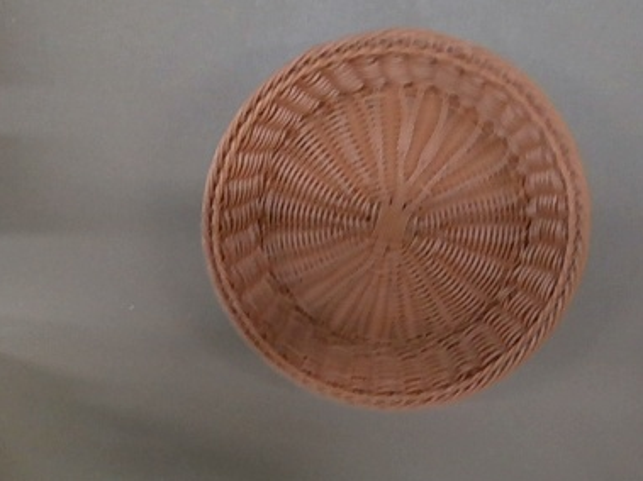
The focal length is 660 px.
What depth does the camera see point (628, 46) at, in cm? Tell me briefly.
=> The distance between the lens and point (628, 46) is 50.9 cm.
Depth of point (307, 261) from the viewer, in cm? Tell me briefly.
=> Along the camera's viewing axis, point (307, 261) is 55.9 cm out.
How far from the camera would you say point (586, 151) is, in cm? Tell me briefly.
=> Point (586, 151) sits 52.8 cm from the camera.
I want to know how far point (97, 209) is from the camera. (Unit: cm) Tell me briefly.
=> Point (97, 209) appears at a camera distance of 58.0 cm.
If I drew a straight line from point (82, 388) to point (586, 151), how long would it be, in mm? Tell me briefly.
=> The estimated distance from point (586, 151) to point (82, 388) is 497 mm.
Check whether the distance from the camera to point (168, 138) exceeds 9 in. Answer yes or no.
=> yes
